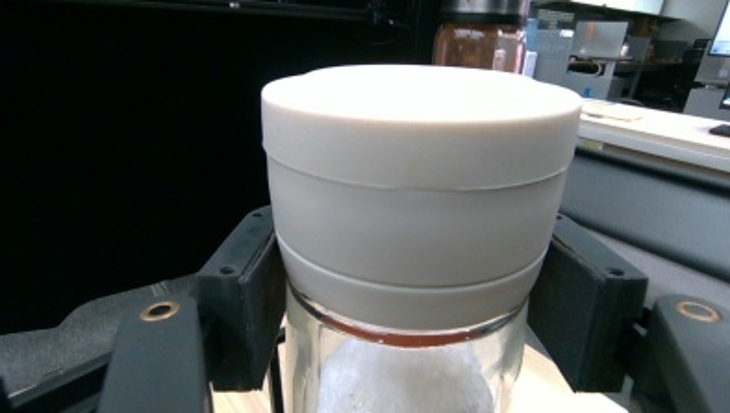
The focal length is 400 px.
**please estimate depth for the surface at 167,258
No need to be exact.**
1.4 m

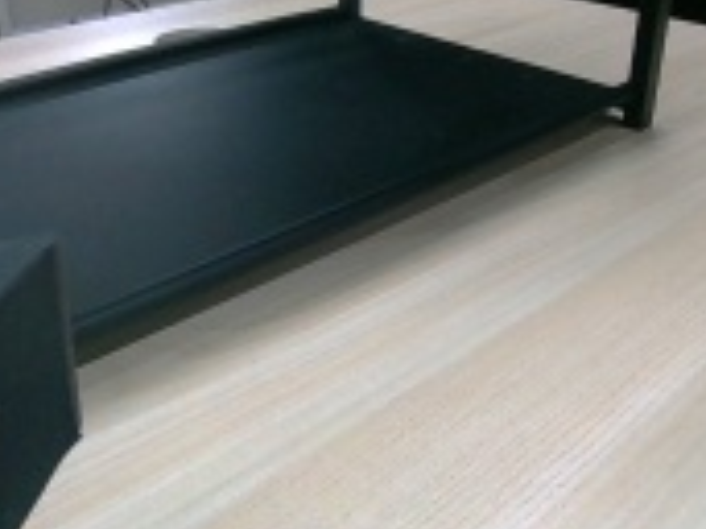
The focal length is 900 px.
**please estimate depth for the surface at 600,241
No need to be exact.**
0.3 m

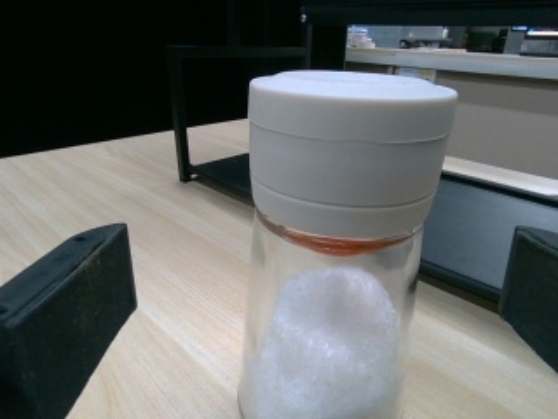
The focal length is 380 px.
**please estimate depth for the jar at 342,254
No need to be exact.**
0.1 m

